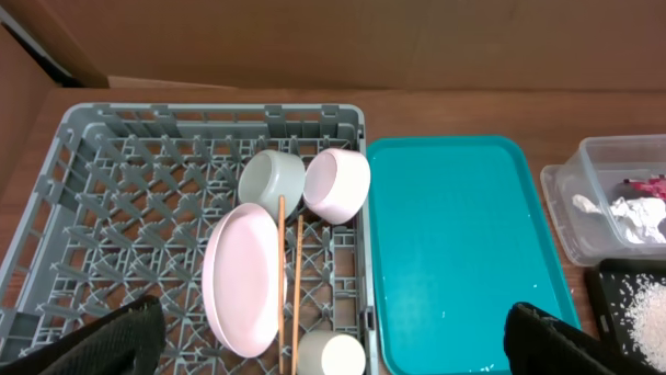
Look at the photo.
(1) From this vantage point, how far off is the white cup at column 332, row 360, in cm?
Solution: 40.8 cm
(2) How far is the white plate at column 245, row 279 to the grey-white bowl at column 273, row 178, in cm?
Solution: 14.1 cm
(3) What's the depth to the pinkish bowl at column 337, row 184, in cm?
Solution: 49.7 cm
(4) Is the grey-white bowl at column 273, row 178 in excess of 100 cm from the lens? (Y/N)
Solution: N
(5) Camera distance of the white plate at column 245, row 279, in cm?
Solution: 45.1 cm
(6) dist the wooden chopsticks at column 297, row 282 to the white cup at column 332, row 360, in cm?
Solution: 13.8 cm
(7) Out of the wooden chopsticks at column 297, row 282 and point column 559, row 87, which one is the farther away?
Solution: point column 559, row 87
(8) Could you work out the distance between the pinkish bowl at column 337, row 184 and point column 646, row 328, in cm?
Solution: 51.9 cm
